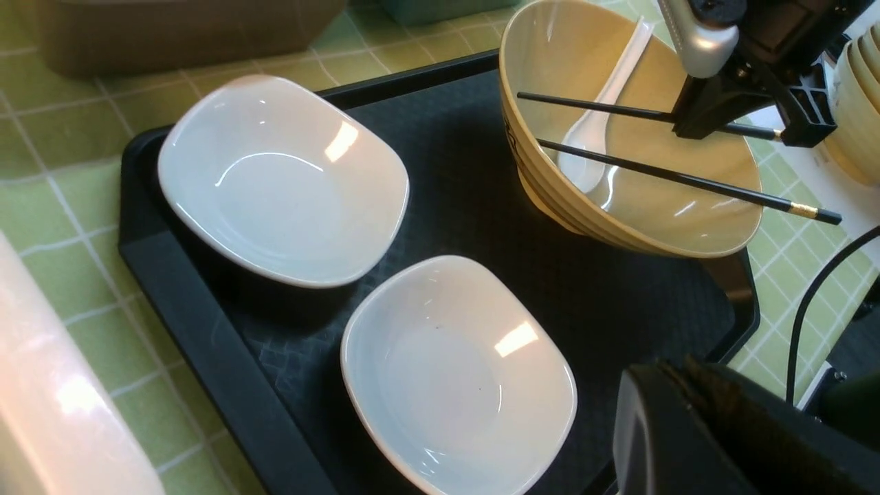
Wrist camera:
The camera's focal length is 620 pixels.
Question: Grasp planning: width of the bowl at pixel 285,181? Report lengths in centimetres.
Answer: 12.6 cm.

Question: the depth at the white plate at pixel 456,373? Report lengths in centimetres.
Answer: 35.1 cm.

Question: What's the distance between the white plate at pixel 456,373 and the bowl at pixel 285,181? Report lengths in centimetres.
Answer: 14.9 cm.

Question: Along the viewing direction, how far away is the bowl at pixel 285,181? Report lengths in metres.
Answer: 0.362 m.

